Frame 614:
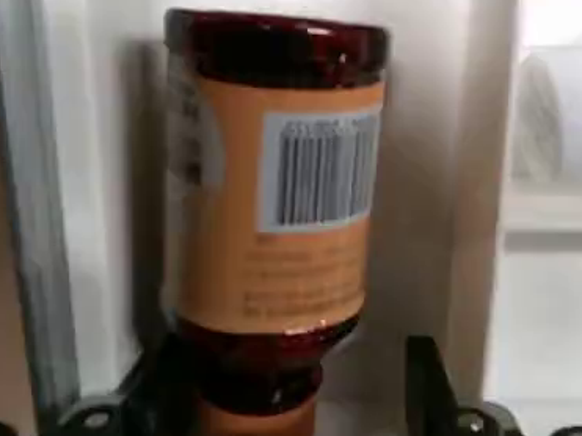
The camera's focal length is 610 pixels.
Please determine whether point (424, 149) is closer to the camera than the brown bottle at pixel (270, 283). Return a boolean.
False
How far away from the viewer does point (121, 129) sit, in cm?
12.7 cm
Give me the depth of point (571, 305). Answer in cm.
16.3 cm
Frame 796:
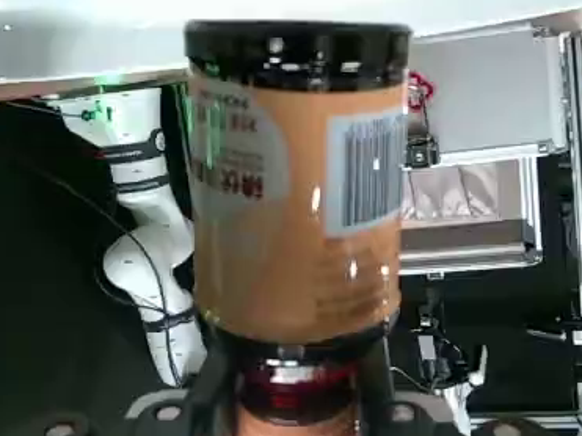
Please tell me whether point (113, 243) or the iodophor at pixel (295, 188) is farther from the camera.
Point (113, 243)
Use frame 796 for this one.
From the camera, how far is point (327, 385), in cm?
12.4 cm
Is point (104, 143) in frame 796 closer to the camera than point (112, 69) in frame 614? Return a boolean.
False
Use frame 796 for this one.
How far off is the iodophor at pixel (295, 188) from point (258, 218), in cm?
0.9 cm
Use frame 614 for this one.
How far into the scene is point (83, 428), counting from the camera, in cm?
10.9 cm
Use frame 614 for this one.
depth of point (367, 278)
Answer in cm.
16.4 cm
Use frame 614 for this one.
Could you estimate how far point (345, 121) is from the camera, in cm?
10.6 cm
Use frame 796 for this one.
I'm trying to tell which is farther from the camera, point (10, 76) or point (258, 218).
Point (10, 76)
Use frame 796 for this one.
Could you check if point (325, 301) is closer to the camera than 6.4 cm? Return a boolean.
False
